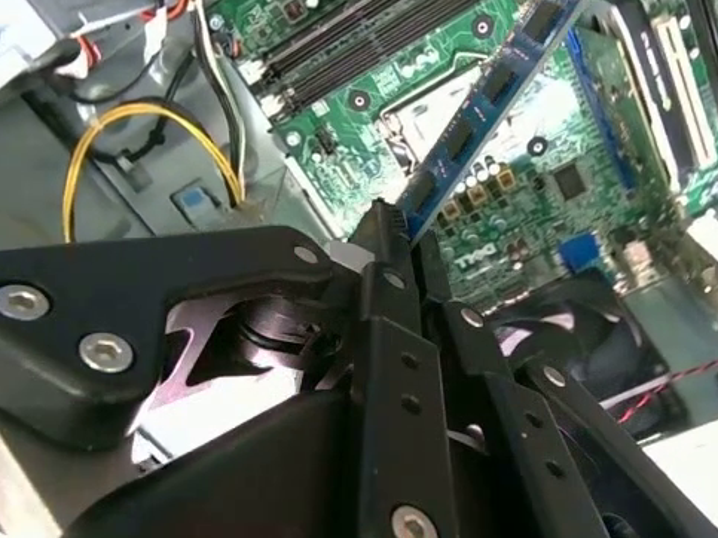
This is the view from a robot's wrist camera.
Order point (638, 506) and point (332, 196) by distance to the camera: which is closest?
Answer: point (638, 506)
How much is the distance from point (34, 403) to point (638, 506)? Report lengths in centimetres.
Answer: around 9.3 cm
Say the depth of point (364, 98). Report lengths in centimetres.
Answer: around 32.6 cm
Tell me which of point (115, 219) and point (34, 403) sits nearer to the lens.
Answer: point (34, 403)
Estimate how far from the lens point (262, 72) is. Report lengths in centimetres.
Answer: around 31.0 cm
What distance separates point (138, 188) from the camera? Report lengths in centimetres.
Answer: around 36.2 cm
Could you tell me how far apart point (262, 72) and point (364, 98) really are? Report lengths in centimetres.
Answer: around 5.7 cm
